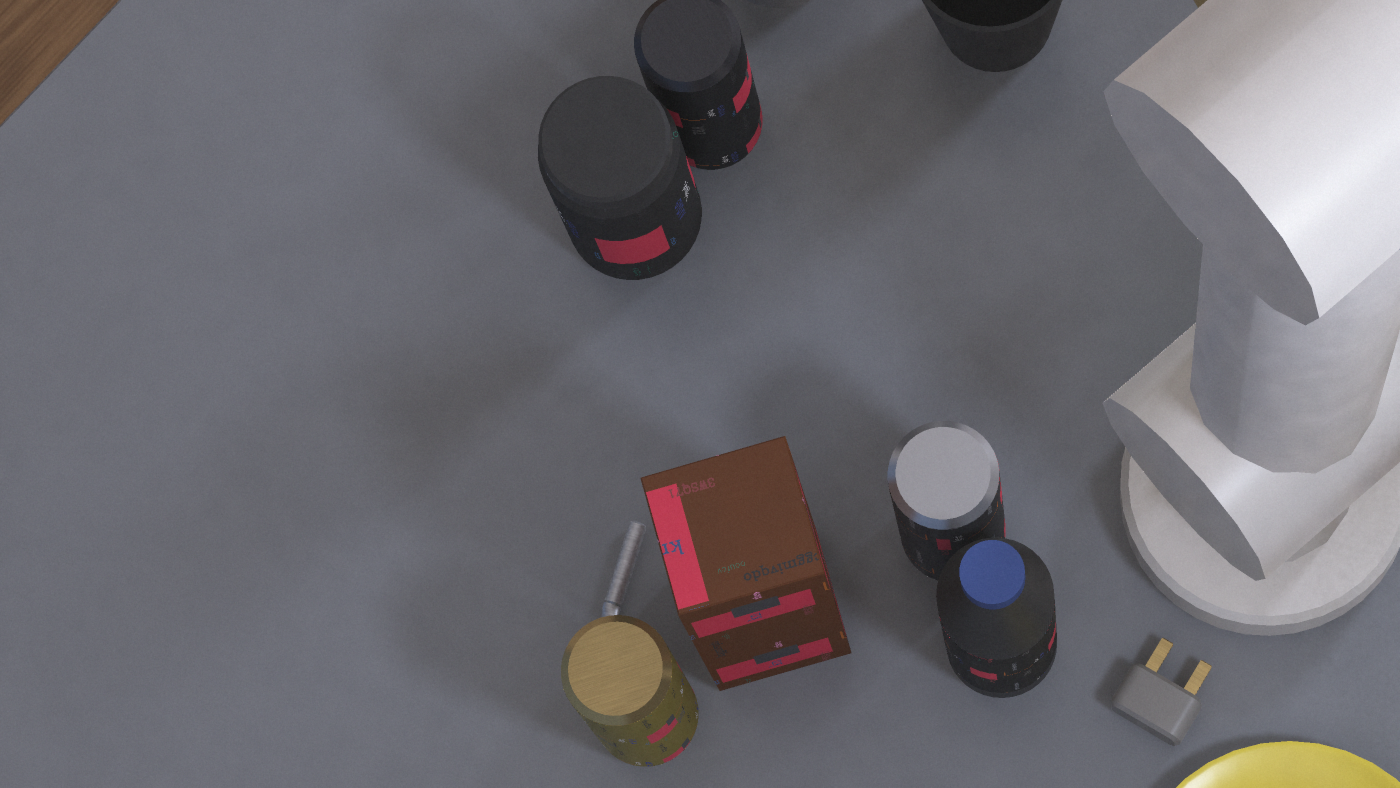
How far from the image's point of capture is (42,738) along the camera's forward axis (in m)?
1.989

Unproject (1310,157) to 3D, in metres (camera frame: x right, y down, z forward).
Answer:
(0.203, -0.079, 1.291)

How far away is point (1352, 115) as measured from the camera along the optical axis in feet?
4.239

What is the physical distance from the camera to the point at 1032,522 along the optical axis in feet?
6.448

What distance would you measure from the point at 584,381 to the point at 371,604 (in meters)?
0.159

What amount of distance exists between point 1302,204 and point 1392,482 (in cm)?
65.0

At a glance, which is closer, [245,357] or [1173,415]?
[1173,415]

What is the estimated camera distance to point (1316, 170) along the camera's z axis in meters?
1.291

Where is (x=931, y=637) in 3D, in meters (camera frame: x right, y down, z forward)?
(0.117, 0.123, 1.956)

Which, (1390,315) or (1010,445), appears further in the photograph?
(1010,445)

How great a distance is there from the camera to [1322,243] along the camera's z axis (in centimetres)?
130.0

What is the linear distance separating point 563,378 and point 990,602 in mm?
325

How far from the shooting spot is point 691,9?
1.909 meters

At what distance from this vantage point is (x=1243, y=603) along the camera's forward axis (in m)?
1.909

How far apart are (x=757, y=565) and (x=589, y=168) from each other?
0.239 meters

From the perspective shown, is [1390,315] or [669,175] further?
[669,175]

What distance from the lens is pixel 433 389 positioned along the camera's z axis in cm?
201.4
